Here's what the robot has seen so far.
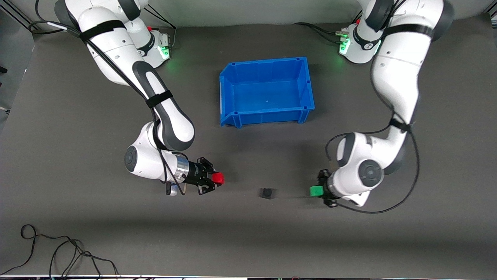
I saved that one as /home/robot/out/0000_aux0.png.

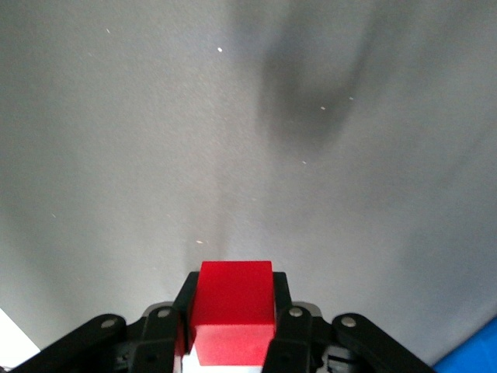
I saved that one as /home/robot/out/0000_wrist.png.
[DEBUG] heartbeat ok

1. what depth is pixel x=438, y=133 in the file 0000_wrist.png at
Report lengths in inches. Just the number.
7.3
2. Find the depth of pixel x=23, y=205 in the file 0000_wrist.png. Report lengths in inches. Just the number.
10.7
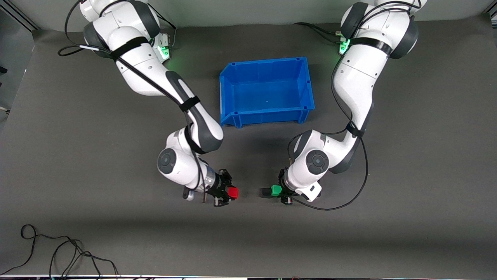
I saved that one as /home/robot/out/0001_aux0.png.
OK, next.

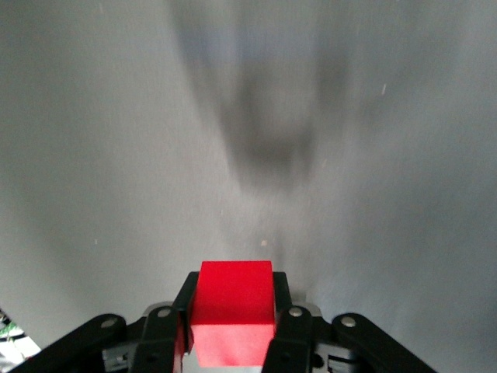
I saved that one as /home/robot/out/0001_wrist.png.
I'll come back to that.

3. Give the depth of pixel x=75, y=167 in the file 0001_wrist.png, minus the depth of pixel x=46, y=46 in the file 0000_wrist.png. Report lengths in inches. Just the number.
1.2
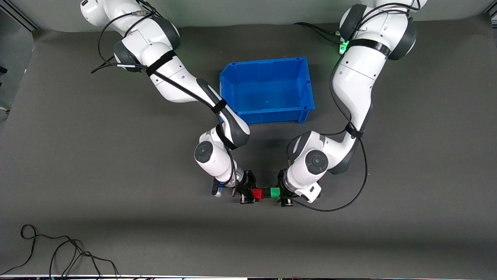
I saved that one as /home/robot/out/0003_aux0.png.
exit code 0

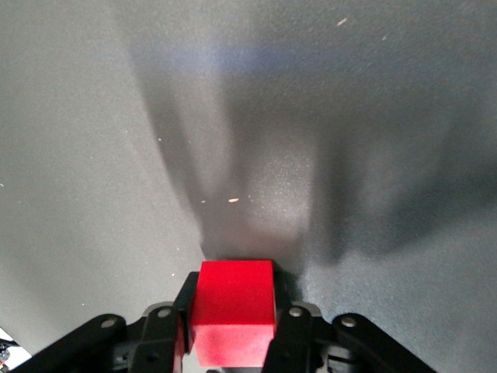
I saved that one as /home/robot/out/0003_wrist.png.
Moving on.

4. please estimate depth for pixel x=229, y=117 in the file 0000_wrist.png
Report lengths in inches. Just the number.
7.6
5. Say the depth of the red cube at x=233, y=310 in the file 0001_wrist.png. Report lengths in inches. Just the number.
4.8
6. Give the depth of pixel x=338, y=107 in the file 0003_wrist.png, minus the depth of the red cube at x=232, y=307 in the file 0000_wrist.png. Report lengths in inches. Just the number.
-1.0
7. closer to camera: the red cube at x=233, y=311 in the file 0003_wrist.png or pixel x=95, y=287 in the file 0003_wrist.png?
red cube at x=233, y=311 in the file 0003_wrist.png
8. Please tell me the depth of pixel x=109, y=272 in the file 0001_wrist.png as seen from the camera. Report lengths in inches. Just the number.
10.5
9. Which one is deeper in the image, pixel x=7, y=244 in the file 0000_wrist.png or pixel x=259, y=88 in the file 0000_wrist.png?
pixel x=7, y=244 in the file 0000_wrist.png
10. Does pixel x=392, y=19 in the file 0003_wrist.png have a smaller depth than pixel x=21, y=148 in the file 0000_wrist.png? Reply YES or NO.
YES.
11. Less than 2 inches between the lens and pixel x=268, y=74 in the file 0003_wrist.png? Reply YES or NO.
NO.
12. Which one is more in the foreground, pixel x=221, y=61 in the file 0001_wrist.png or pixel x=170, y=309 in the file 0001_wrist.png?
pixel x=170, y=309 in the file 0001_wrist.png
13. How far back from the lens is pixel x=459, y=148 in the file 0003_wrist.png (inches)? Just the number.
3.7
